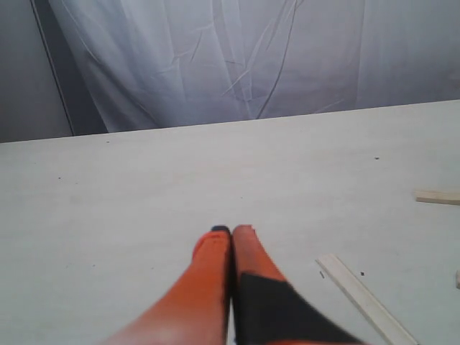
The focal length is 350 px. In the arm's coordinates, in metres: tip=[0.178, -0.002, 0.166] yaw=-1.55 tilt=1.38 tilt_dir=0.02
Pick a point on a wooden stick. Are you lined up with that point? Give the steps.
Wooden stick: at (389, 327)
Spot straight below the gripper: below the picture
Error right in the picture ~ 0.126 m
Error up in the picture ~ 0.096 m
Picture right, in the arm's axes = (cos(yaw), sin(yaw)) = (cos(-1.55), sin(-1.55)) = (0.021, -1.000)
Picture up, in the arm's axes = (-sin(yaw), cos(yaw)) = (1.000, 0.021)
Move = error right * picture right + error up * picture up = 0.126 * (0.021, -1.000) + 0.096 * (1.000, 0.021) = (0.099, -0.124) m
Target = tip + move = (0.178, -0.002) + (0.099, -0.124) = (0.277, -0.126) m
Length of the move = sqrt(0.099**2 + (-0.124)**2) = 0.159 m
Lined up (within 0.02 m)? 0.159 >= 0.02, so no
